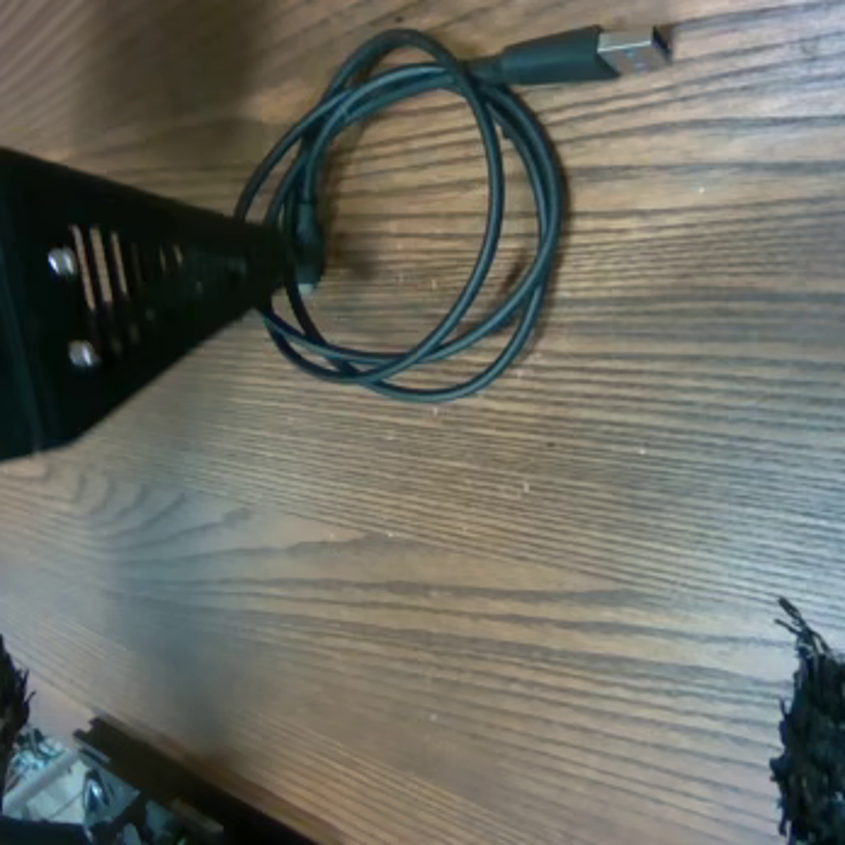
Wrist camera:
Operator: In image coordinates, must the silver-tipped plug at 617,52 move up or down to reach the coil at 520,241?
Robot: down
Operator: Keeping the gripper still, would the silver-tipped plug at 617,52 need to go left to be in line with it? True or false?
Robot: true
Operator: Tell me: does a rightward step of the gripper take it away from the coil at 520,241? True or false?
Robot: false
